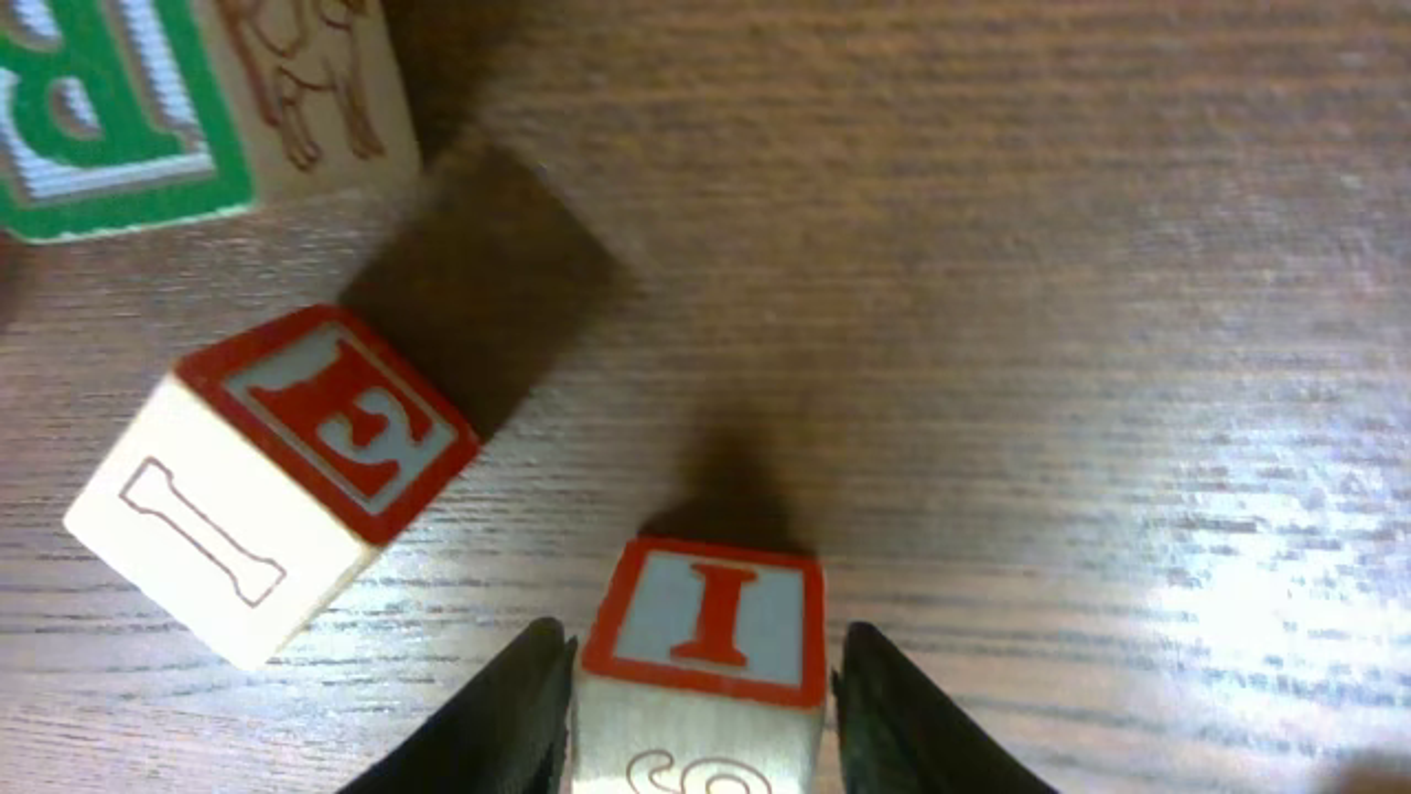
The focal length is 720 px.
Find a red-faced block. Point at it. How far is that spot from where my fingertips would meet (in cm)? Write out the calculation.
Where the fingertips would meet: at (697, 657), depth ≈ 9.5 cm
Red-faced block: at (292, 448), depth ≈ 8.0 cm
Forward = object depth - fingertip depth = 8.0 - 9.5 = -1.5 cm
Right of the fingertips ≈ -4.6 cm
Down from the fingertips ≈ -2.9 cm
Straight-line distance = sqrt(forward^2 + right^2 + down^2) = sqrt((-1.5)^2 + (-4.6)^2 + (-2.9)^2) = 5.6 cm
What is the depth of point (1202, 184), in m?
0.081
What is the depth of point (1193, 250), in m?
0.084
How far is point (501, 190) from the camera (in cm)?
9.4
